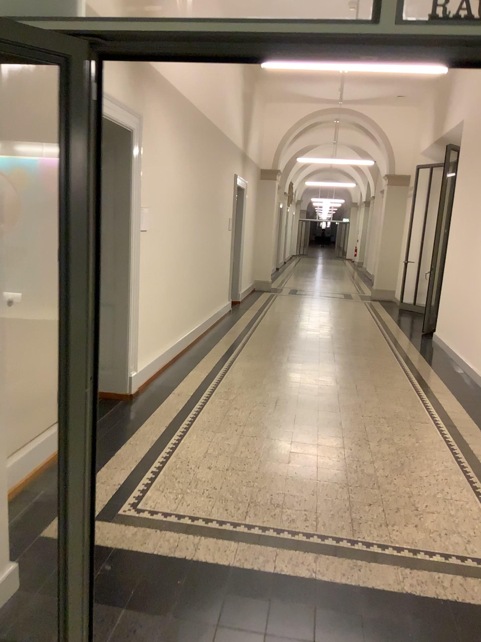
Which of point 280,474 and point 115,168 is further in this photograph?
point 115,168

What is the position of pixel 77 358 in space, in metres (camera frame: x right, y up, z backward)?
(-0.50, -0.14, -1.65)

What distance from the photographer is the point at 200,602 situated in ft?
7.58

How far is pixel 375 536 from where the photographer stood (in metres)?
2.89

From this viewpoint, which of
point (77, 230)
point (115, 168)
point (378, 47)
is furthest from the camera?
point (115, 168)

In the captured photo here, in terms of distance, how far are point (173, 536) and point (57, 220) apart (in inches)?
75.0

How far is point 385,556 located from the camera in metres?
2.71

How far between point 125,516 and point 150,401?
1871 millimetres

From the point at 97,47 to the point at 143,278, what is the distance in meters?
3.35

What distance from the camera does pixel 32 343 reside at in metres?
1.54

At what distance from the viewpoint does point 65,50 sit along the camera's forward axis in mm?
1453

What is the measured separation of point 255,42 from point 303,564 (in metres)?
2.30

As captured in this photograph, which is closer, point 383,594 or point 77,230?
point 77,230

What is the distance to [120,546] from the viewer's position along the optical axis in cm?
266

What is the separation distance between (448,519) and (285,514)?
3.18 ft

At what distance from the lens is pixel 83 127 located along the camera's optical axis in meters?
1.53

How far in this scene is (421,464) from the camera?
3.83 metres

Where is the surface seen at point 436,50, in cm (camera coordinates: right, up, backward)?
(53, 70, -142)

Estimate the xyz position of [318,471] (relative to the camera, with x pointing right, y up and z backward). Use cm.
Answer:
(54, -107, -363)

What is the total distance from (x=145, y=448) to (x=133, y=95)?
2.84m

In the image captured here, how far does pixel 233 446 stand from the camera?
3945mm

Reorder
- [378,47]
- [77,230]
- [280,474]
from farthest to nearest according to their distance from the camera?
1. [280,474]
2. [77,230]
3. [378,47]

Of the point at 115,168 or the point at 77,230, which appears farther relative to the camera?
the point at 115,168
